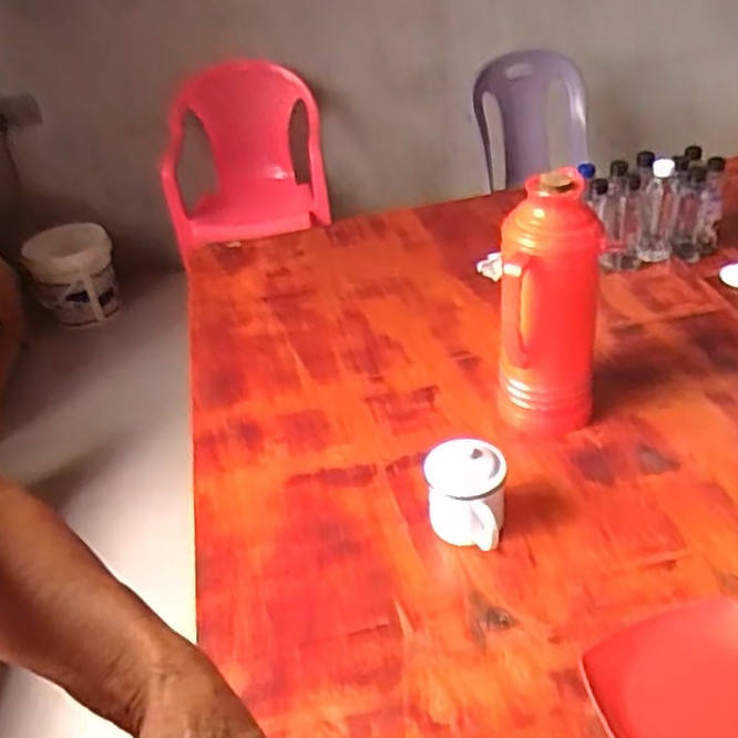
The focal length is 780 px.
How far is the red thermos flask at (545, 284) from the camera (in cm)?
102.7
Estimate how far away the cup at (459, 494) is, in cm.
94.5
